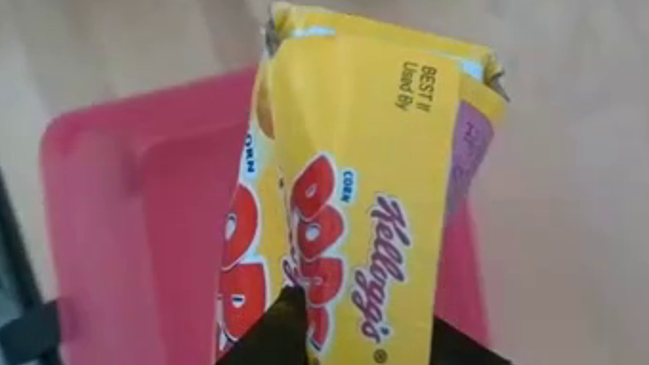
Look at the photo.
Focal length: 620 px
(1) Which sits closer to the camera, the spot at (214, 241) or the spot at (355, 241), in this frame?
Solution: the spot at (355, 241)
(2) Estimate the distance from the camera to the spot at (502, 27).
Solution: 29.4 centimeters
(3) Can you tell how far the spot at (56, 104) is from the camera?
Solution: 36.2 centimeters
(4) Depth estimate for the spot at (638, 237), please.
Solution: 27.5 centimeters
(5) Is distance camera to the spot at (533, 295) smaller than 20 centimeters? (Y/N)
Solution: N
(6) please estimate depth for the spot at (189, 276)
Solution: 33.1 centimeters
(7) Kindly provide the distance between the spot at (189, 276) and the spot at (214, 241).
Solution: 2.4 centimeters
